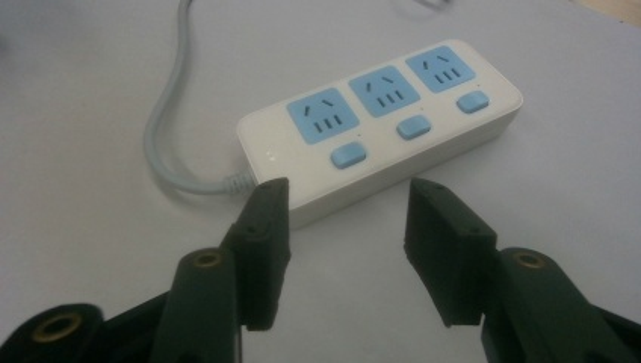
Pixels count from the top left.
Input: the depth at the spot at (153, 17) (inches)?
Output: 11.7 inches.
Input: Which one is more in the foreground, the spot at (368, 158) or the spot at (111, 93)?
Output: The spot at (368, 158).
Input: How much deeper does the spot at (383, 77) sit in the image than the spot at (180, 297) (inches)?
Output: 5.8 inches.
